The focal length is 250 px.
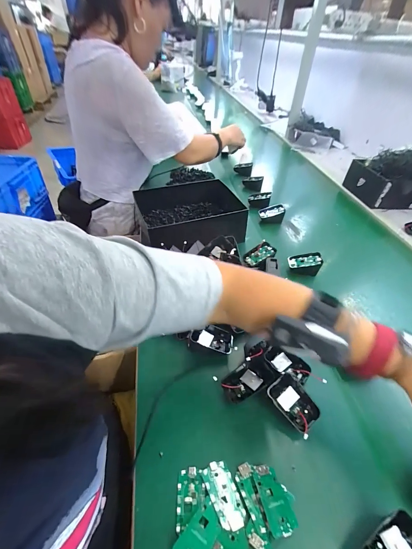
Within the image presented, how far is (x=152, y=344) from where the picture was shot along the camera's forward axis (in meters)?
0.412

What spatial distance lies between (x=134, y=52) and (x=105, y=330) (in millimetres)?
1034

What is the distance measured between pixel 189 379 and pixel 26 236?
308mm

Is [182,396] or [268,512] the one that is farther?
[182,396]

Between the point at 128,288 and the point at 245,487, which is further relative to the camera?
the point at 245,487

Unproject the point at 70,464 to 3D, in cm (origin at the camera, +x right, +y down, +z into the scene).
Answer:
(-9.6, 13.7, 16.8)

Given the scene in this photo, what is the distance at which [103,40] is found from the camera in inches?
31.90

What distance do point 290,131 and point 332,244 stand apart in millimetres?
637

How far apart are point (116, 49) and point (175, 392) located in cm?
90.2

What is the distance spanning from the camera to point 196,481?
10.50 inches

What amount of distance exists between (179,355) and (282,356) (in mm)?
166

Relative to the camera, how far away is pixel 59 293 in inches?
6.65

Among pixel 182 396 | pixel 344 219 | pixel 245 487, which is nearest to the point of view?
pixel 245 487

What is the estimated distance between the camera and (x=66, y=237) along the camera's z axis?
184 mm

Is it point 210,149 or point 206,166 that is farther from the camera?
point 206,166

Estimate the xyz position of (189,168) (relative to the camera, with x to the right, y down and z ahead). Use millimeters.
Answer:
(-56, -374, 985)

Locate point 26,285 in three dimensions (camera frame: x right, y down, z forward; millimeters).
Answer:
(-106, 9, 154)

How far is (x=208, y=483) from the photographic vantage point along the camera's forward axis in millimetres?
262

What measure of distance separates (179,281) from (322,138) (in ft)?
4.490

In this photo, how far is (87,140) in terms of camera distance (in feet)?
2.876

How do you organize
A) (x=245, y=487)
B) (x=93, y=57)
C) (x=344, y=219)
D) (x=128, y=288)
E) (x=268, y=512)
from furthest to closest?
(x=344, y=219) > (x=93, y=57) > (x=245, y=487) > (x=268, y=512) > (x=128, y=288)

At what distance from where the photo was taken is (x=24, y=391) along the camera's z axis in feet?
0.460

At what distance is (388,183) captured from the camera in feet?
2.562
